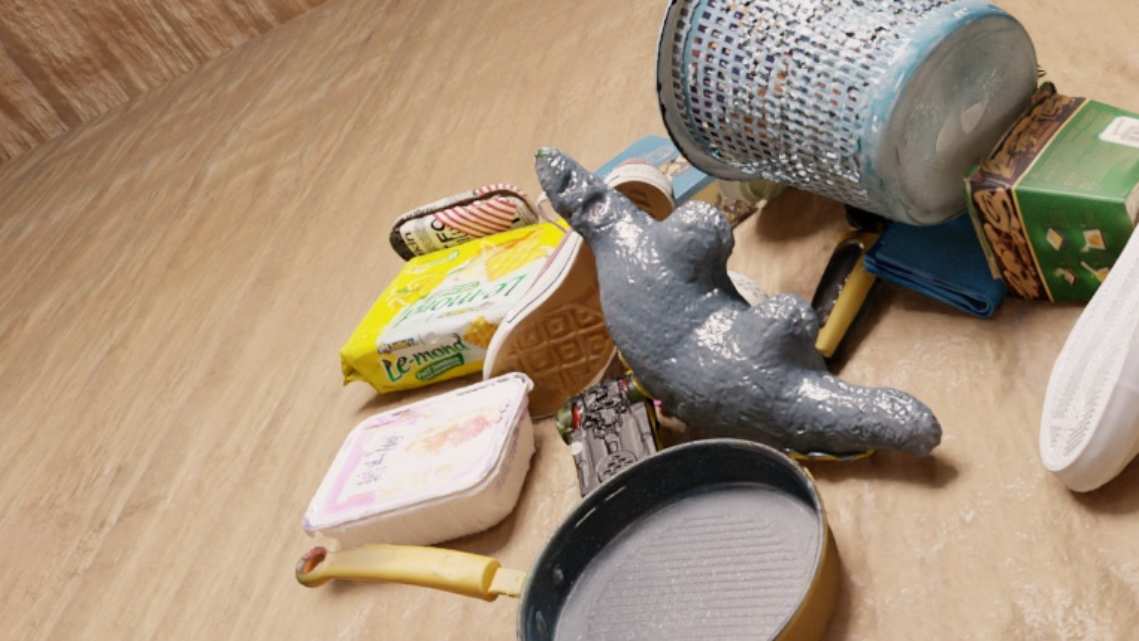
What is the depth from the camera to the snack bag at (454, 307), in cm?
125.1
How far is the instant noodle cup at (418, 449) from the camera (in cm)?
104.4
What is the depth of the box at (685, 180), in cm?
128.0
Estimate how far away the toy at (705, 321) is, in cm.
92.5
